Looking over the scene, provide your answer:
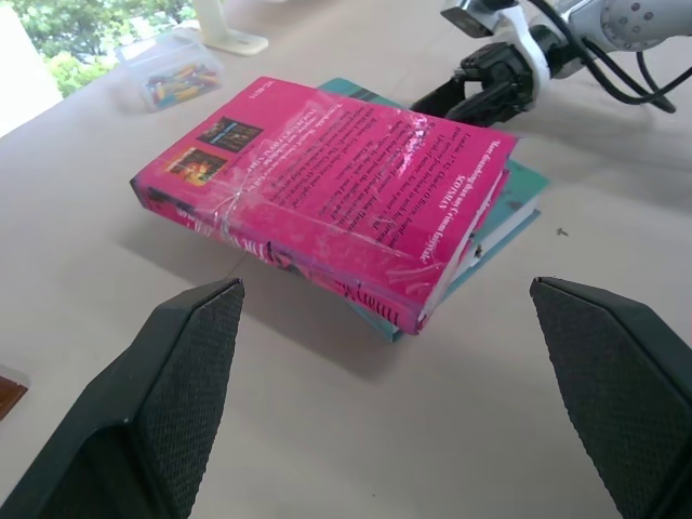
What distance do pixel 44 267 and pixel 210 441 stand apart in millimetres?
336

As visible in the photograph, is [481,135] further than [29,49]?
No

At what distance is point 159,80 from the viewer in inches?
19.39

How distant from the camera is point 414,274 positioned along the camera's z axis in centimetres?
23.0

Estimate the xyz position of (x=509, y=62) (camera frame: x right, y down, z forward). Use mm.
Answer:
(131, -161, 337)

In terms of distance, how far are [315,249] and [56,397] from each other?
0.620 feet

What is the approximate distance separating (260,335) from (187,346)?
0.695 ft

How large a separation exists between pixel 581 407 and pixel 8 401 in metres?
0.315

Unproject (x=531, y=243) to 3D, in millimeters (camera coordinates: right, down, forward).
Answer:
(133, -13, 304)

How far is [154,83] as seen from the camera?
490 mm

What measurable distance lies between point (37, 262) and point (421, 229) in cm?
30.9

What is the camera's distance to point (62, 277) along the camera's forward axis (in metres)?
0.327

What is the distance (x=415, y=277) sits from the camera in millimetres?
228

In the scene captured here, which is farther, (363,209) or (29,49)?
(29,49)

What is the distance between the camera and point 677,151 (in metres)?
0.349

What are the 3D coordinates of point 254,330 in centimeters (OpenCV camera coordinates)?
(-6.0, 4.5, 28.0)

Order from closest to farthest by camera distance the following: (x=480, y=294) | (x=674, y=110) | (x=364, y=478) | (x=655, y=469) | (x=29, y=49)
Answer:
(x=655, y=469)
(x=364, y=478)
(x=480, y=294)
(x=674, y=110)
(x=29, y=49)

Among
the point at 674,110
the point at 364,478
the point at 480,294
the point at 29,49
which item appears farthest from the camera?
the point at 29,49

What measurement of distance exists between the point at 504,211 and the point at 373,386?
14.6 cm

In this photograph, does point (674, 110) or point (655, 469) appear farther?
point (674, 110)

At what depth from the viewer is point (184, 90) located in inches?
18.90

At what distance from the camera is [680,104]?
1.268 feet

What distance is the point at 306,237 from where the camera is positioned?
25.4 centimetres
